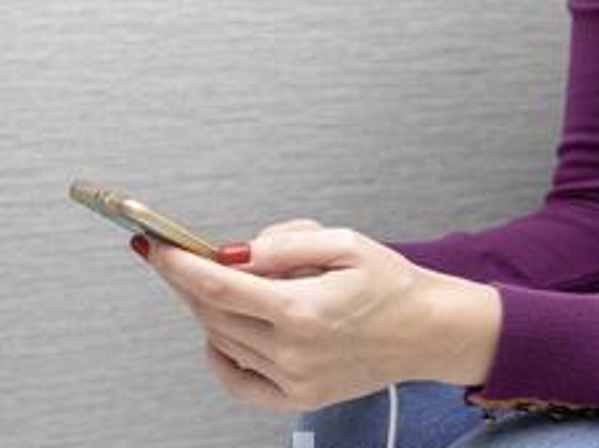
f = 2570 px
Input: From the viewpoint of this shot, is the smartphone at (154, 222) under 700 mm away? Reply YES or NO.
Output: NO.
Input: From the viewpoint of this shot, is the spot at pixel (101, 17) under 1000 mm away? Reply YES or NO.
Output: NO.
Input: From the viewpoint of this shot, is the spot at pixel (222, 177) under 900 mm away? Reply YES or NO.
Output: NO.
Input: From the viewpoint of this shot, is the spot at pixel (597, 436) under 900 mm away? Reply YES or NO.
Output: NO.
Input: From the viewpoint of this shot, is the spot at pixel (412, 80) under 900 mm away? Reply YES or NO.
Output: NO.
